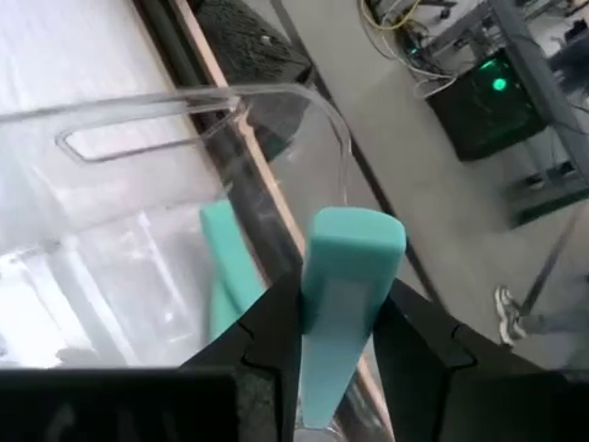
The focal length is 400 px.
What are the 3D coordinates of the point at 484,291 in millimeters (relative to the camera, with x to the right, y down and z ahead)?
(1022, 381, 2124)

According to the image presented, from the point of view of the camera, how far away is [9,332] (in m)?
0.182

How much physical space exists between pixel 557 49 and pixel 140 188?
8.495 ft

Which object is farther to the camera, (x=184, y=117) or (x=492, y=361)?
(x=184, y=117)

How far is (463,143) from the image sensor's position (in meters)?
2.410

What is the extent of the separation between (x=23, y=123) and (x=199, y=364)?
8.57 inches

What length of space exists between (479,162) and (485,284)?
2.938ft

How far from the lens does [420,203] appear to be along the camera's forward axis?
2.049 metres

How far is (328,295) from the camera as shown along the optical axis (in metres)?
0.088

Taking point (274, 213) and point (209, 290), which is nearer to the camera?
point (209, 290)

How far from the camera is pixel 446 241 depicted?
2.070 meters

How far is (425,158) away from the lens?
222.8 cm

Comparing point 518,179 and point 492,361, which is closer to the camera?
point 492,361

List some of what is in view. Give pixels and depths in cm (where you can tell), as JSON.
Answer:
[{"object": "clear bin", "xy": [146, 117]}, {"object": "spoon", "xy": [339, 295], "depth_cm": 8.7}]

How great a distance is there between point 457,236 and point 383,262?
2250mm

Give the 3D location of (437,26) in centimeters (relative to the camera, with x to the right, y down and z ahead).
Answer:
(99.4, -135.2, 274.5)

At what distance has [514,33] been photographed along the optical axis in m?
2.064

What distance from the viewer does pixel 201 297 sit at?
24.4cm
